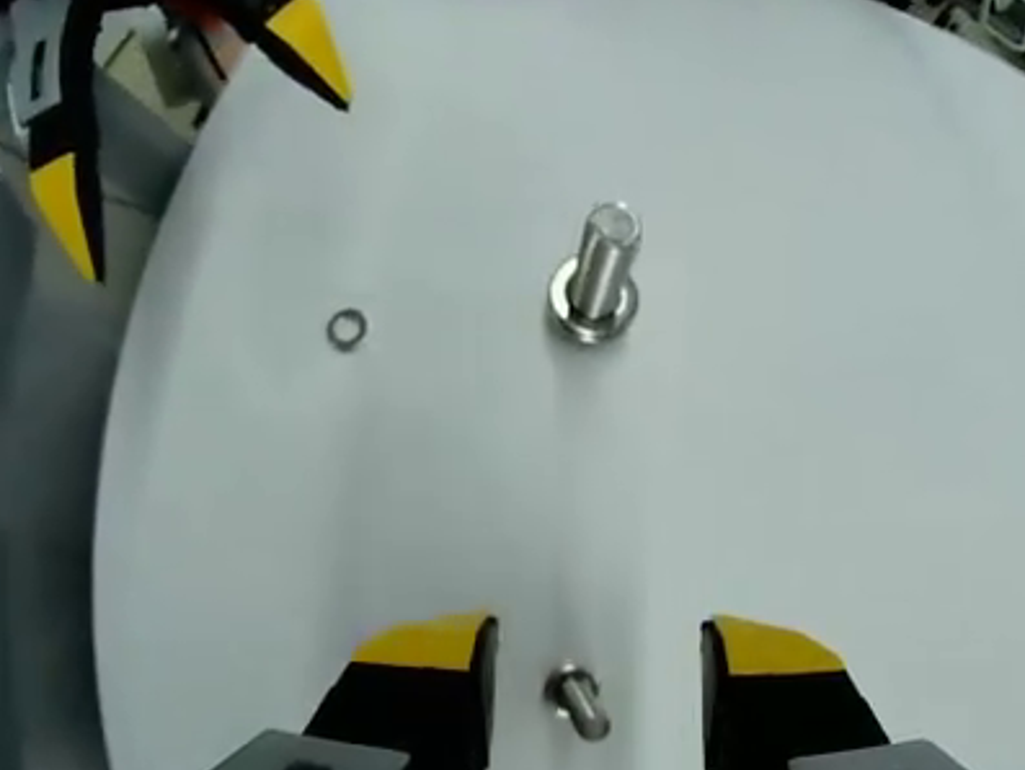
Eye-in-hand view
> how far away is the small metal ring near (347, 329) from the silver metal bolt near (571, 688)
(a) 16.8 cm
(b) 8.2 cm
a
